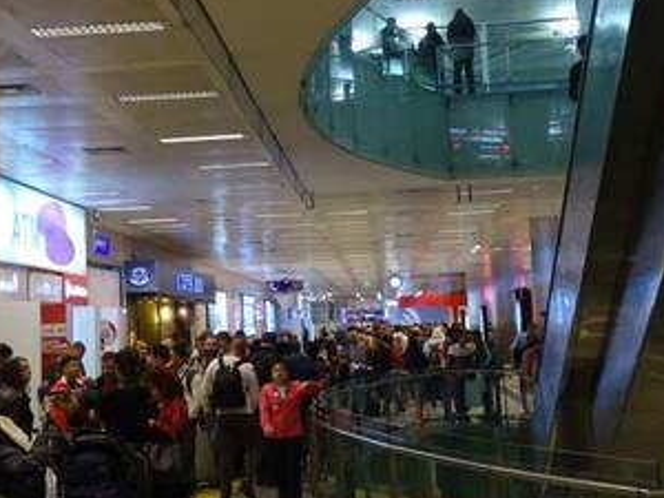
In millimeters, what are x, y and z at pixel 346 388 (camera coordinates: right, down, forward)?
(144, 1524, 9949)

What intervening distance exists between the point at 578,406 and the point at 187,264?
60.0ft

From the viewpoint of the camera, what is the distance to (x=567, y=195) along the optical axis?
29.4 feet

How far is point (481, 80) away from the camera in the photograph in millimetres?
14999

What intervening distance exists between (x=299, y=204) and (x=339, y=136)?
4.61 metres

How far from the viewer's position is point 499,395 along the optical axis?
13.4 meters

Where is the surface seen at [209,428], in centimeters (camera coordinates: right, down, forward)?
(-141, 205, 1025)

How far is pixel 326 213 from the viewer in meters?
18.2

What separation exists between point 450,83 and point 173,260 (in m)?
12.4

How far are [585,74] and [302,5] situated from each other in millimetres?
2682

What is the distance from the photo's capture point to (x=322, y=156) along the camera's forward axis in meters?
12.8

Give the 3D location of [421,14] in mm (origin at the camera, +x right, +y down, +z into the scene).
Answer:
(1835, -4950, 20276)

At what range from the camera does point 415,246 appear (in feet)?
84.8

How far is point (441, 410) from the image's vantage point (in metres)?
13.5

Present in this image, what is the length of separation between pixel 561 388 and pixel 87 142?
20.4 ft

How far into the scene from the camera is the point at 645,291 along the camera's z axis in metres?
7.98

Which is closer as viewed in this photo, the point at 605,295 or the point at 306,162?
the point at 605,295

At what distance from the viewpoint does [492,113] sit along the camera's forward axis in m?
14.8

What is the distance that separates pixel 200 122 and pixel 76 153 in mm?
2376

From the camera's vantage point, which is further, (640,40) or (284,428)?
(284,428)

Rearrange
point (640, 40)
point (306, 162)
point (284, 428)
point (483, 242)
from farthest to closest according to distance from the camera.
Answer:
point (483, 242) > point (306, 162) > point (284, 428) > point (640, 40)

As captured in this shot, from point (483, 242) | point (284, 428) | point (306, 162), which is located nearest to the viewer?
point (284, 428)

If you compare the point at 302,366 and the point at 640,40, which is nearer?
the point at 640,40
